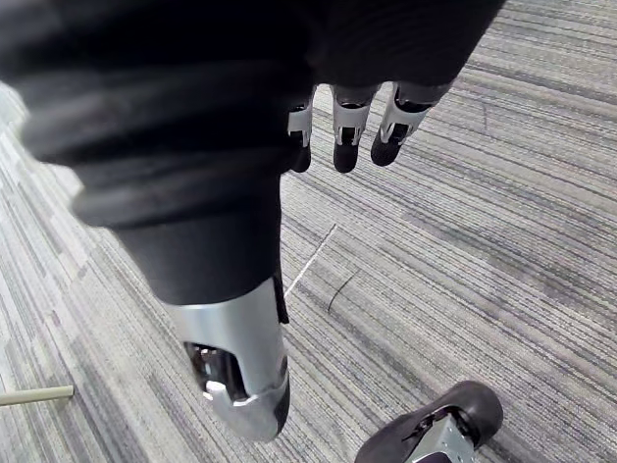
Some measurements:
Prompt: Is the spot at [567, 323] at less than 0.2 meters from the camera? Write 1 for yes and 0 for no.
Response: 0

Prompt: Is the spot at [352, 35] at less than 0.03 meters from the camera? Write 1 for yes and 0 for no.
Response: 0

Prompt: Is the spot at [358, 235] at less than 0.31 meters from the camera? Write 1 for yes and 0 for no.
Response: 0

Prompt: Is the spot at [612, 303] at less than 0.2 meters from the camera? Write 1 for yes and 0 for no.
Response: 0

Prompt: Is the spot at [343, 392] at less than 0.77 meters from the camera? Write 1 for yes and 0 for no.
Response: 1

